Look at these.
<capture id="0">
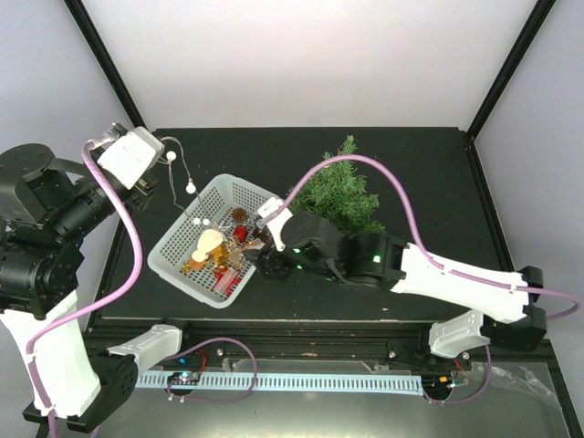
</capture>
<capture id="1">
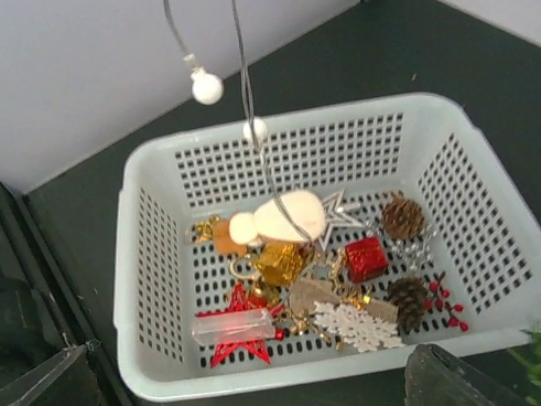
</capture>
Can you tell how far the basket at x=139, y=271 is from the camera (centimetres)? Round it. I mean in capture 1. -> 38 cm
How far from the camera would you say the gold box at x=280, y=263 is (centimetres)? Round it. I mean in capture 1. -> 42 cm
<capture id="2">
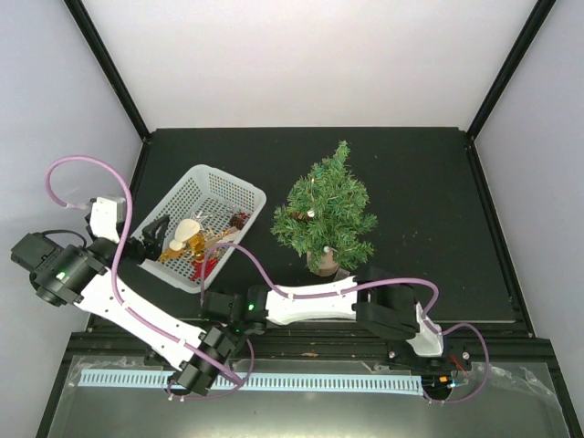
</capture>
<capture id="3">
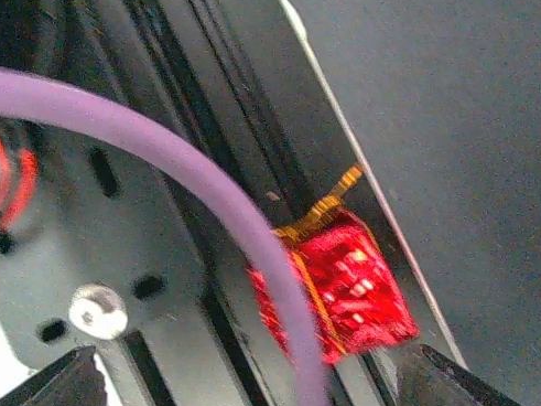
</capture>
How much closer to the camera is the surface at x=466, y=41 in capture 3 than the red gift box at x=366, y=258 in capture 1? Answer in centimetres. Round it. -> 31 cm
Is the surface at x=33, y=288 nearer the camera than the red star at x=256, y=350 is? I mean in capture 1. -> No
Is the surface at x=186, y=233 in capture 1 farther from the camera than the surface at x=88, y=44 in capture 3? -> Yes
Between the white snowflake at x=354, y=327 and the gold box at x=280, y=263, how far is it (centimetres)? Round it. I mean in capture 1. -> 9 cm
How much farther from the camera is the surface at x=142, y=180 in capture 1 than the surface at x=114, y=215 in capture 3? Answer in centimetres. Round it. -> 32 cm
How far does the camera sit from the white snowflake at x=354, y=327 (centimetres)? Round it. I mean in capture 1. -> 39 cm
